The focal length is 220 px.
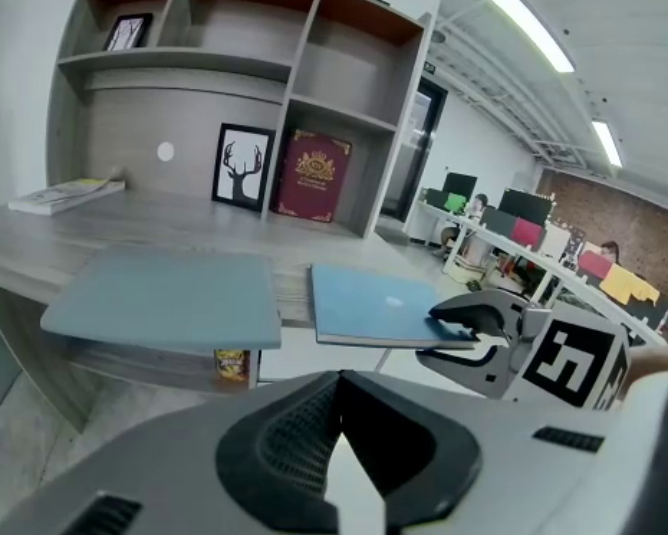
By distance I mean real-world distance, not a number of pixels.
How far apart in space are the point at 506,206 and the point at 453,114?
76.06 inches

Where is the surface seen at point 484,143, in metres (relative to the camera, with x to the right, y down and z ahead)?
(2.649, -2.166, 3.031)

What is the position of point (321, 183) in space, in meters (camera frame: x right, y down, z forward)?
(-0.033, -0.217, 0.535)

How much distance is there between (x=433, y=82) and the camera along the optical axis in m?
2.507

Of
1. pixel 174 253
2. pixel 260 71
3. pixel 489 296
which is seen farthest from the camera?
pixel 260 71

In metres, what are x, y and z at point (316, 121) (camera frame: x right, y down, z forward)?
(-0.044, -0.374, 0.492)

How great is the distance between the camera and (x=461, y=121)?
2814 millimetres

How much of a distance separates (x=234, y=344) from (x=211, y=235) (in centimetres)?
24.8

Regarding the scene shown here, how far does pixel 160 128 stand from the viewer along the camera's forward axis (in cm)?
41.2

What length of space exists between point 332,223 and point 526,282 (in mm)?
2796

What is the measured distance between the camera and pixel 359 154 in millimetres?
559

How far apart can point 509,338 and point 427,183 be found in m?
3.650

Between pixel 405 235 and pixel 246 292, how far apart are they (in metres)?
3.552

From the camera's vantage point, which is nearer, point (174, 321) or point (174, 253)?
point (174, 321)

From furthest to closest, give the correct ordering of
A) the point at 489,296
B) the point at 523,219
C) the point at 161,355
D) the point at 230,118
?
the point at 523,219 > the point at 161,355 > the point at 230,118 > the point at 489,296

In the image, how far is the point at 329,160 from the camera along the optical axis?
51.2cm

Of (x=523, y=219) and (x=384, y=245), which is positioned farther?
(x=523, y=219)

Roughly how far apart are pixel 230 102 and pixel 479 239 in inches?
111.28

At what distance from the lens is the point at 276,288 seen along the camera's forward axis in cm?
25.1

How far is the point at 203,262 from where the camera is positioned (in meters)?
0.244

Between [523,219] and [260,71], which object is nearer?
[260,71]

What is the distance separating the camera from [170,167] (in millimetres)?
466

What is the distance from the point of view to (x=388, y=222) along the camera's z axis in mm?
3532
